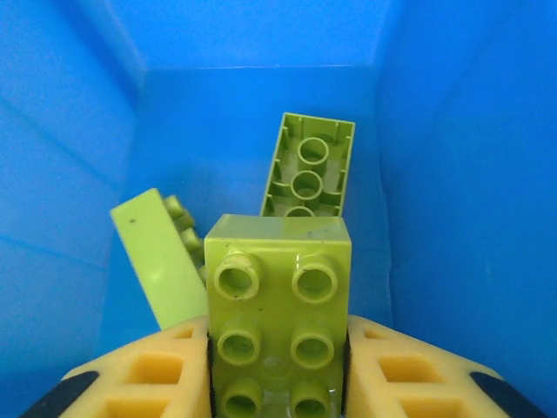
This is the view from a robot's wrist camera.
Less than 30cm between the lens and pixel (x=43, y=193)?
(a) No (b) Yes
b

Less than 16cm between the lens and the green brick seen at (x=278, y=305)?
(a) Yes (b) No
a

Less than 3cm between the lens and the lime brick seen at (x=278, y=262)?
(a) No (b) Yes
a

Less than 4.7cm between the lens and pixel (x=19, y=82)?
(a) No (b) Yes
a

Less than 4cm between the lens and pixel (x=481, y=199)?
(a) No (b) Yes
a

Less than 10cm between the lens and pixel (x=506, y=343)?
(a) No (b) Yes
b

